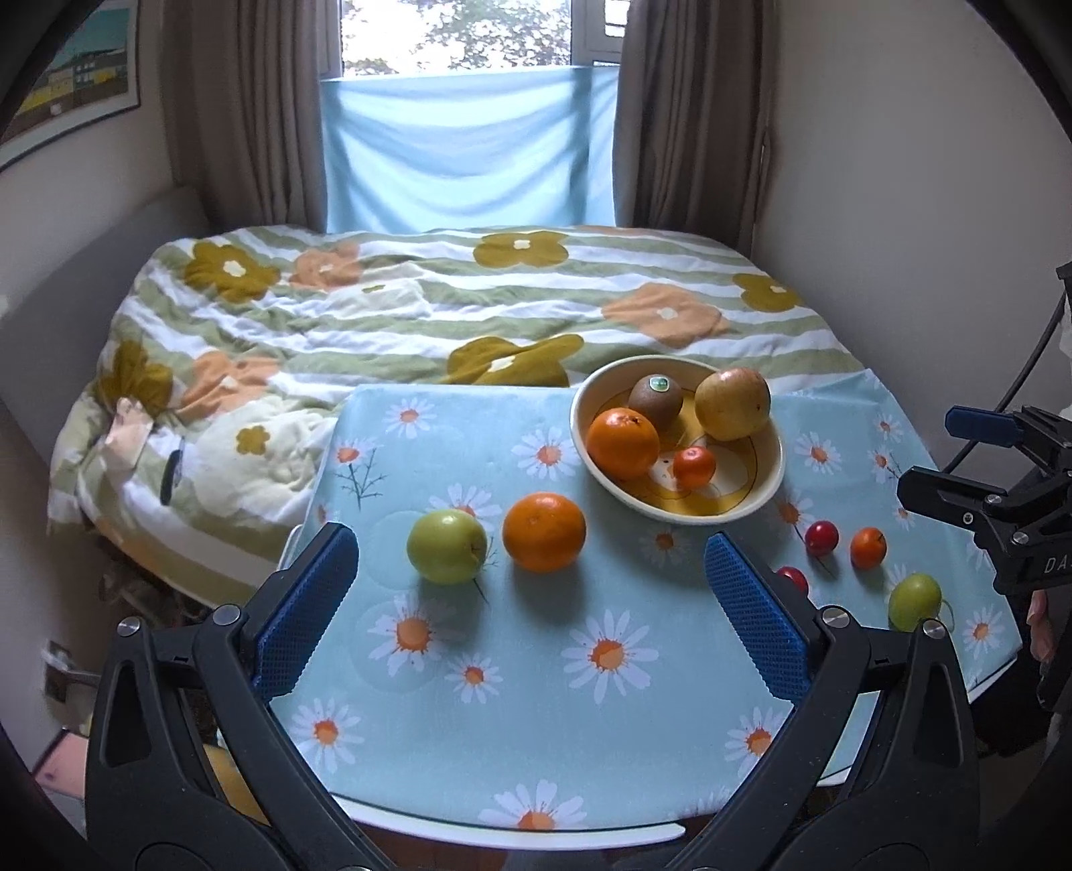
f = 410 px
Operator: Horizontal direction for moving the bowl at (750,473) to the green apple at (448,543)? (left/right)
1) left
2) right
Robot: 1
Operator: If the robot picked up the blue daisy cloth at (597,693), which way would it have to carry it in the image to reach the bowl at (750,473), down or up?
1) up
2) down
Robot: 1
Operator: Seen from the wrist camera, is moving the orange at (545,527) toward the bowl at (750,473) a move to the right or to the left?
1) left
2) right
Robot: 2
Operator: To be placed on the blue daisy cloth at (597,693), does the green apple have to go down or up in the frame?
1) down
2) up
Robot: 1
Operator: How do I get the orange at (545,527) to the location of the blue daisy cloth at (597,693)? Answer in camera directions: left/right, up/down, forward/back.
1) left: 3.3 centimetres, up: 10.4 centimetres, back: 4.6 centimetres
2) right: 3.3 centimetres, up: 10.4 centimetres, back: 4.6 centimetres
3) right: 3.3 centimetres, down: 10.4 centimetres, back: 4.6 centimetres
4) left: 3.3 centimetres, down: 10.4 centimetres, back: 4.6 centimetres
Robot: 3
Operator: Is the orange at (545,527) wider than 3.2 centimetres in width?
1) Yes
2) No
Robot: 1
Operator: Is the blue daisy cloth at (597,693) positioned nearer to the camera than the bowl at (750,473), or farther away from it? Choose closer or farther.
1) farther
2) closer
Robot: 2
